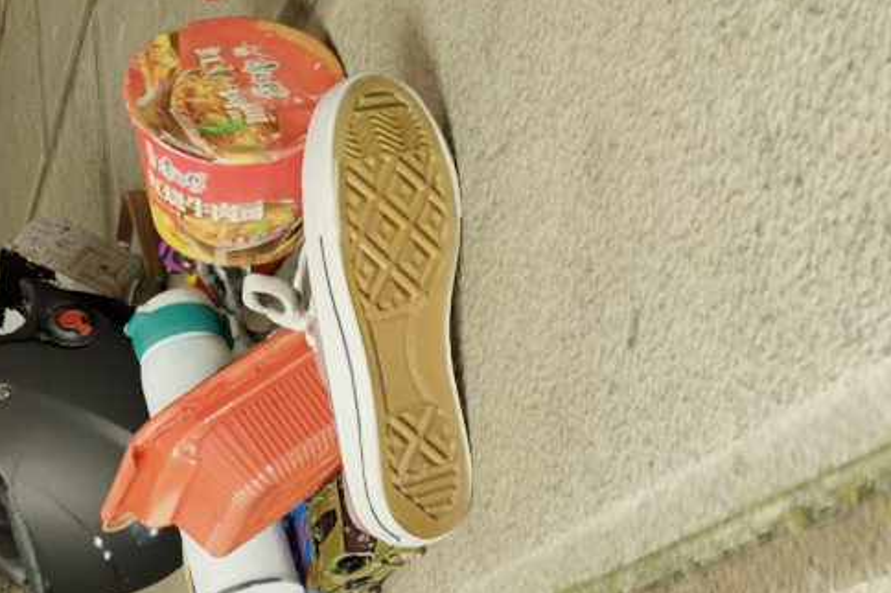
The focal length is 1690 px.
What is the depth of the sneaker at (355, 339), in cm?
87.0
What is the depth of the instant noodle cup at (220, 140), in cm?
106.9
